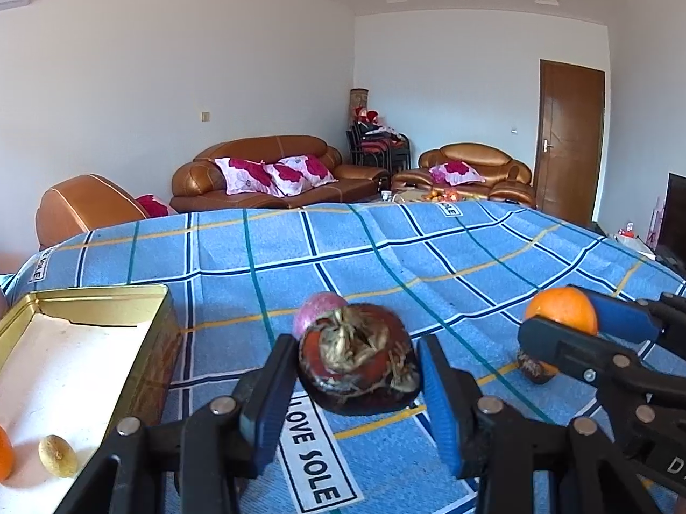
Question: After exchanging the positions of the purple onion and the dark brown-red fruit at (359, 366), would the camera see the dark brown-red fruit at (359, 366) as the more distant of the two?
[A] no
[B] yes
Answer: B

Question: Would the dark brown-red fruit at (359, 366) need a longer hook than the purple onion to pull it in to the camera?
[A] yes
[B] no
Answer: B

